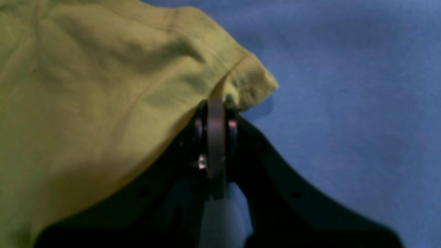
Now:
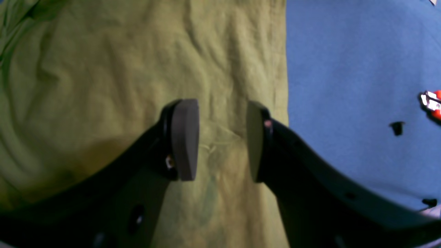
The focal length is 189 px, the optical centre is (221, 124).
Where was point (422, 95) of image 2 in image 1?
out of view
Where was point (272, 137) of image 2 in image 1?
on the gripper
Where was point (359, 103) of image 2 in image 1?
out of view
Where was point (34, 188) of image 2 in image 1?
out of view
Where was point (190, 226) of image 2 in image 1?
out of view
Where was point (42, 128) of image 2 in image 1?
out of view
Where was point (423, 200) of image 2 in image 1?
out of view
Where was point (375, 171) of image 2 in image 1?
out of view
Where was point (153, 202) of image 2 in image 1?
on the gripper
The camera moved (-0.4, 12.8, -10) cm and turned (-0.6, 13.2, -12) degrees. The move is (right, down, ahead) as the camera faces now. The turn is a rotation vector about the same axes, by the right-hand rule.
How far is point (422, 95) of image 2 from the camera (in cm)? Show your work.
Same point in image 1: out of view, so can't triangulate
Depth by eye: about 21.1 cm
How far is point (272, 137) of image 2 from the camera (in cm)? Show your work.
Same point in image 1: it moves with the camera, so can't triangulate
Depth by eye: about 8.3 cm
